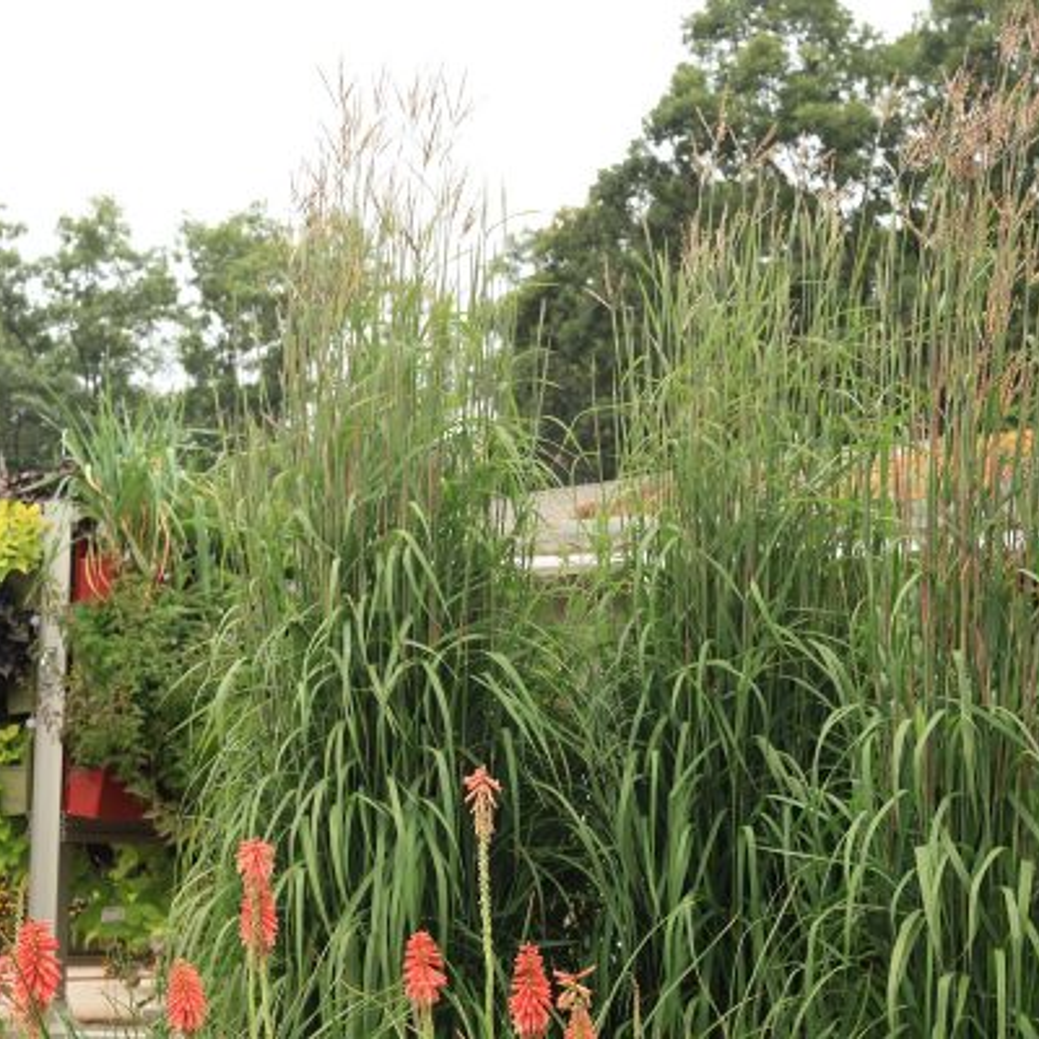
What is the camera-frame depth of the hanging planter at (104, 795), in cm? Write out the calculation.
Opposite edges: (63, 796), (144, 806)
Actual span parallel to the image plane ≈ 23.4 cm
Span in pixels = √((144 - 63)² + (806 - 796)²) = 82 px
Focal length ≈ 2010 px
Depth = focal length × actual span / span in pixels = 2010 × 23.4 / 82 = 573.6 cm
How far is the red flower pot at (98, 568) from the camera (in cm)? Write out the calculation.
Opposite edges: (88, 541), (88, 602)
Actual span parallel to the image plane ≈ 17.4 cm
Span in pixels = 602 - 541 = 61 px
Depth = focal length × actual span / span in pixels = 2010 × 17.4 / 61 = 573.3 cm
